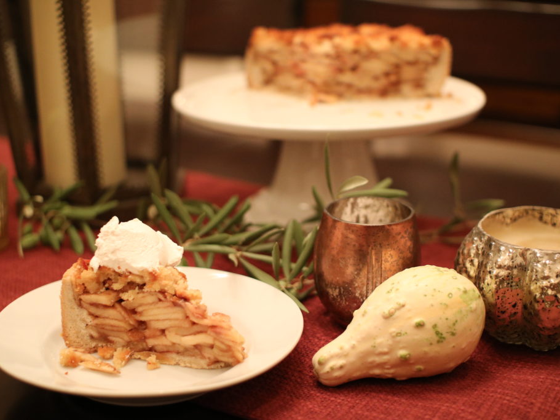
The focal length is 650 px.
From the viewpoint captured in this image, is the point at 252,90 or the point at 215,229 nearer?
the point at 215,229

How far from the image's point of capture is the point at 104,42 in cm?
93

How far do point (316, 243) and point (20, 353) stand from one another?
31cm

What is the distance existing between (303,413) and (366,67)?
0.65m

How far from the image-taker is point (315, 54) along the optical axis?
105 cm

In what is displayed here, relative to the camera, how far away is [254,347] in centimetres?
58

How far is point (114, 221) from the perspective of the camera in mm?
577

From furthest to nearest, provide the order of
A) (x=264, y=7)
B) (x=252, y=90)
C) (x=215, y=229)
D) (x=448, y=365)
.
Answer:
(x=264, y=7) → (x=252, y=90) → (x=215, y=229) → (x=448, y=365)

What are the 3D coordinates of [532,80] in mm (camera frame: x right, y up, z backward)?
(653, 335, -1683)

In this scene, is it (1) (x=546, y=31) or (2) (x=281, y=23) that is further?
(2) (x=281, y=23)

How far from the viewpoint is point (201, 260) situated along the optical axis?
0.78 metres

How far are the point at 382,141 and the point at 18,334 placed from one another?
3.83 feet

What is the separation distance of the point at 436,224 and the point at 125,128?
1.67ft

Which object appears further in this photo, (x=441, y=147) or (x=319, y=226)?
(x=441, y=147)

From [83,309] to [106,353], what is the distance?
0.05 m

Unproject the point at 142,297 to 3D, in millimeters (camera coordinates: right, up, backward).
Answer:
(-126, -80, -589)

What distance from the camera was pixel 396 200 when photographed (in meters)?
0.72

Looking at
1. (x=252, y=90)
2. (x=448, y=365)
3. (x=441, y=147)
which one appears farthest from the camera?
(x=441, y=147)

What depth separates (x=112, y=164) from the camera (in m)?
1.01

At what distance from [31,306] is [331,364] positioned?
0.29 m

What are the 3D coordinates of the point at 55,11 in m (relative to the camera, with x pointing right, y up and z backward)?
(-0.32, 0.28, -0.92)

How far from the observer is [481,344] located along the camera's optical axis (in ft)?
2.18

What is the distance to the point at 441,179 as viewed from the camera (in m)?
1.29
